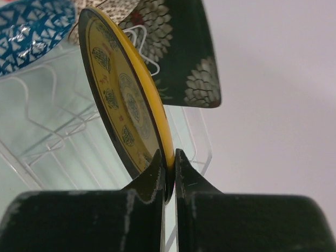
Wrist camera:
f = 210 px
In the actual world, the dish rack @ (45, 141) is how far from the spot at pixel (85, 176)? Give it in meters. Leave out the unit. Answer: 0.086
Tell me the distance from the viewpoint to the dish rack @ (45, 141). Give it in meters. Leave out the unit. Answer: 0.290
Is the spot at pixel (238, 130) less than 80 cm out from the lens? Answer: yes
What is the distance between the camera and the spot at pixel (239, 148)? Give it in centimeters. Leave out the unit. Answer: 55.2
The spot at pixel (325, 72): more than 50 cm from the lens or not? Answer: no
